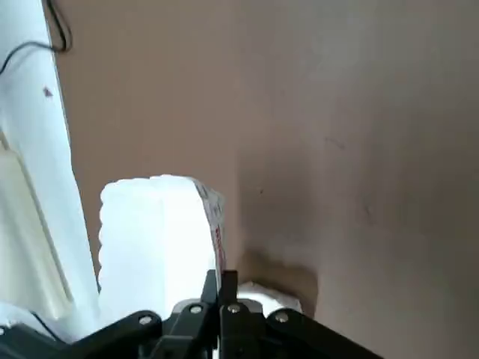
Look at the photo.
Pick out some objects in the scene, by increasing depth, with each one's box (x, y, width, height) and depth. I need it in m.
1. cream plastic object: [99, 175, 123, 150], 0.185 m
2. black cable: [0, 0, 73, 76], 0.376 m
3. cream plastic object: [0, 150, 71, 169], 0.535 m

